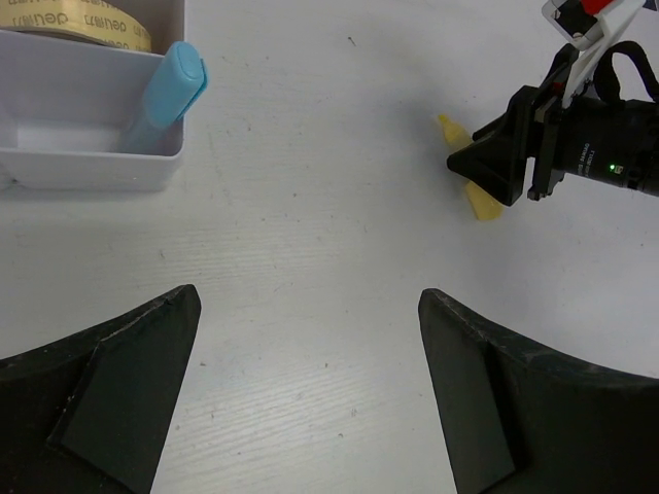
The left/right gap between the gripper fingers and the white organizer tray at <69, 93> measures 137 millimetres to the left.
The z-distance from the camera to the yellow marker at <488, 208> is 394 millimetres.
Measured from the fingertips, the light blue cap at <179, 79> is 122 millimetres away.
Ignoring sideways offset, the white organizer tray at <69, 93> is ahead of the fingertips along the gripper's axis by 128 millimetres.
